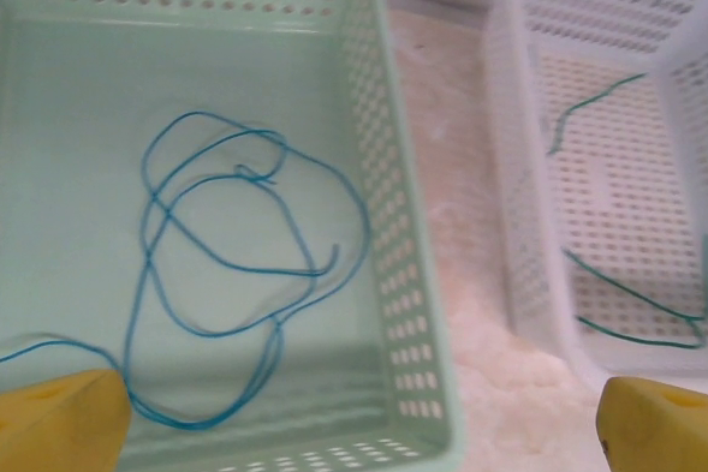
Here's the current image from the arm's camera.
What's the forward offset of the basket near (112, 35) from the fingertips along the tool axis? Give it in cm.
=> 29.6 cm
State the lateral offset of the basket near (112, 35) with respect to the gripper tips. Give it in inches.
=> left by 7.2 in
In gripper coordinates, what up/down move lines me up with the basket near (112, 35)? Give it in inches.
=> up by 1.8 in
